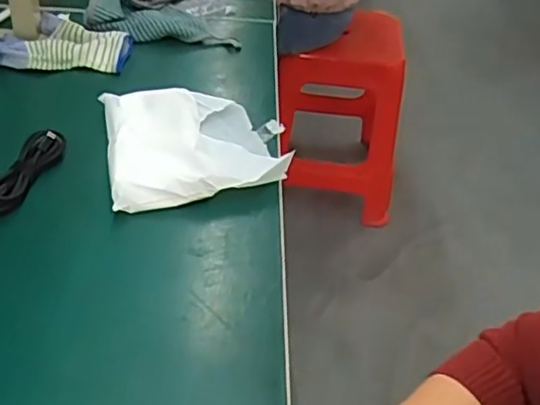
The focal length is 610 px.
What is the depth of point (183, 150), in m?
0.605
